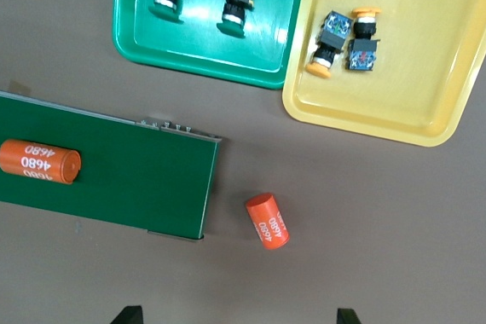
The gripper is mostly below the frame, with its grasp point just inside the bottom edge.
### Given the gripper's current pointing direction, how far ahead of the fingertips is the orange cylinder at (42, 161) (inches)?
10.5 in ahead.

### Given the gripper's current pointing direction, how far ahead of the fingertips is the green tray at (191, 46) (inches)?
13.1 in ahead.

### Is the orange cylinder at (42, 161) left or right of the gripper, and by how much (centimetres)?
About 27.1 cm to the left, I think.

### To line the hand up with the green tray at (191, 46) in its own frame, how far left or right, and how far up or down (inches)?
Go 3.6 in to the left and 9.3 in up.

